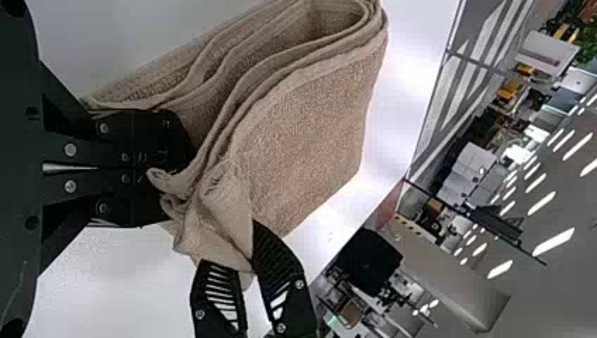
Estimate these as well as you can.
> how far away is the spot at (577, 213) from the camera in this shot
Use cm. No need to be exact. Spell it out.
four hundred eighty-one centimetres
> How far into the scene is the spot at (93, 96), counting from the camera? Use cm. No need to be exact. Spell it out.
fourteen centimetres
> The spot at (3, 111) vs the spot at (541, 152): is the first one nearer the camera? Answer yes or no.
yes
> Need to know the nearer one: the spot at (418, 317) or the spot at (183, 126).
the spot at (183, 126)
> Give me the depth of the spot at (362, 192). Use cm. No need to be exact. Spell it out.
sixty-one centimetres
> What's the straight distance from the spot at (362, 192) over to the spot at (183, 126)? Use cm. No need to be exact. Spell it out.
fifty centimetres
> Compute the norm of the vector from the spot at (93, 96) to the spot at (577, 213). Use cm. No need to be exact. Spell it out.
six hundred fifty-six centimetres
